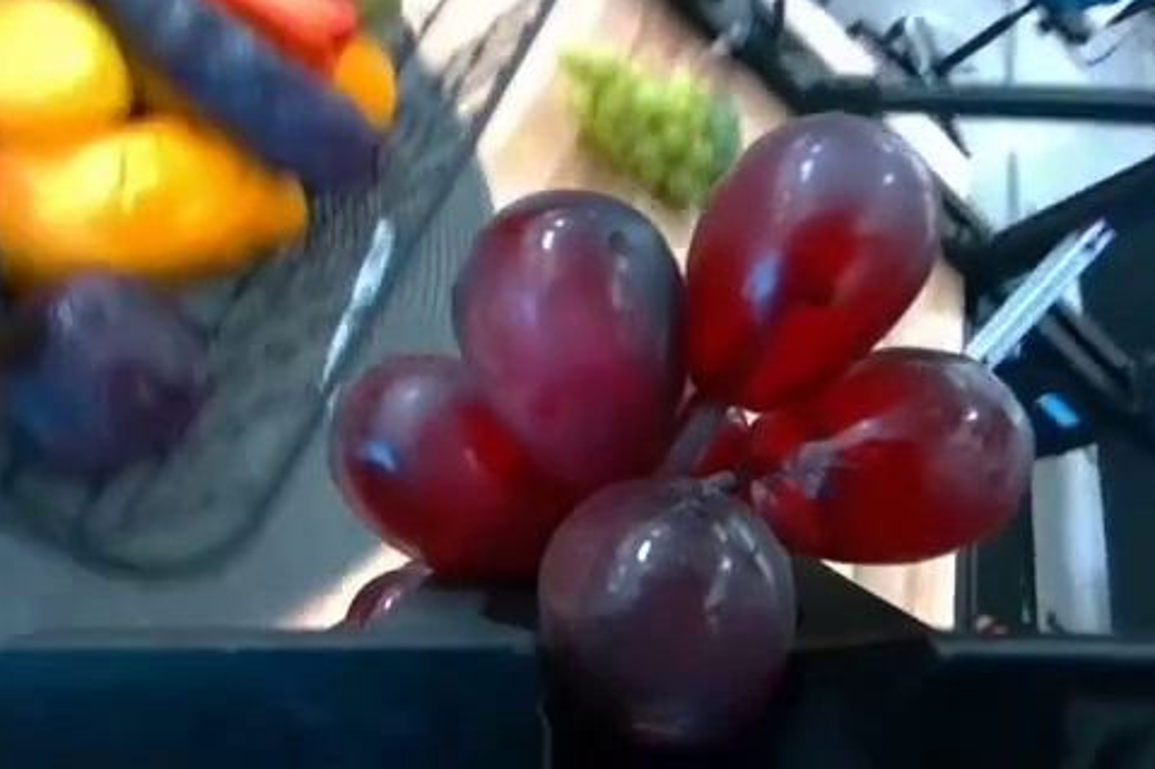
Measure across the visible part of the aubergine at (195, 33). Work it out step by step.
True size ≈ 3.0 cm
Edges: (164, 76), (217, 5)
Apparent size = √((217 − 164)² + (76 − 5)²) = 89 px
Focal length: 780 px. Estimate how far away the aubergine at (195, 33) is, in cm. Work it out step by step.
Depth = focal length × true size / apparent size = 780 × 3.0 / 89 = 26.3 cm
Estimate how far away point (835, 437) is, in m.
0.08
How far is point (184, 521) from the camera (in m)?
0.27
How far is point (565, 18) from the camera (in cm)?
51.6
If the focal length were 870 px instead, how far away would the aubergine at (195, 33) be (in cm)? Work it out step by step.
Depth = focal length × true size / apparent size = 870 × 3.0 / 89 = 29.3 cm
